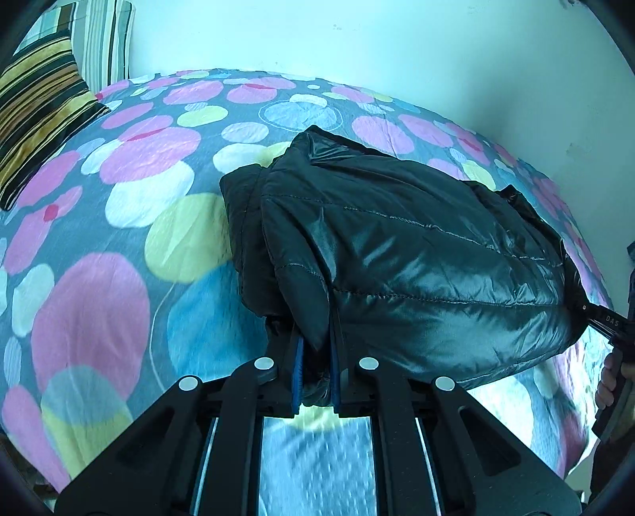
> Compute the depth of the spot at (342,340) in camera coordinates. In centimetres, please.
I'd estimate 8.8 centimeters.
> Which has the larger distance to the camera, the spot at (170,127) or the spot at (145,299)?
The spot at (170,127) is the more distant one.
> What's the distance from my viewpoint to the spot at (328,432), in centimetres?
Its depth is about 12.7 centimeters.
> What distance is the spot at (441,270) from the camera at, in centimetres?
Approximately 14.7 centimeters.
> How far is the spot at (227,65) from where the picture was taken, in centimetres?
59.3 centimeters, roughly.
